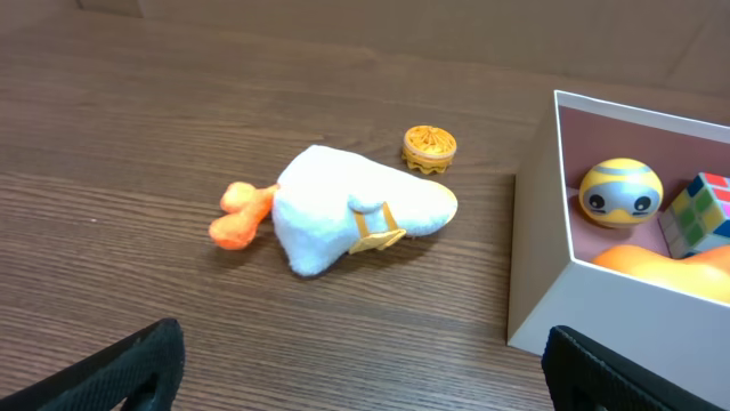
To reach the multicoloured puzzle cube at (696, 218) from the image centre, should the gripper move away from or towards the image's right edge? towards
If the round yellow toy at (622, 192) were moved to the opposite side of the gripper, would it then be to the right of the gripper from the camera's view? no
